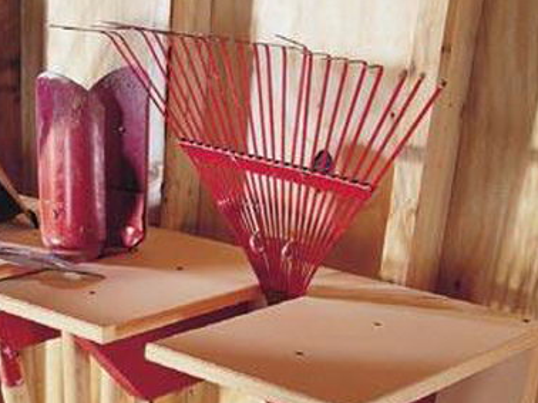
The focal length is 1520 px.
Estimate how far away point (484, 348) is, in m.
1.864
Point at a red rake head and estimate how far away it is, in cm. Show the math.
Location: (279, 135)
Opposite edges: (108, 24), (367, 198)
Apparent span = sqrt((367 - 108)**2 + (198 - 24)**2) = 312 px
Actual span ~ 41.6 cm
Depth = focal length * actual span / apparent span = 1520 * 41.6 / 312 = 202.7 cm
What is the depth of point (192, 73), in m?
2.168
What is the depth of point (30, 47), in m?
2.421
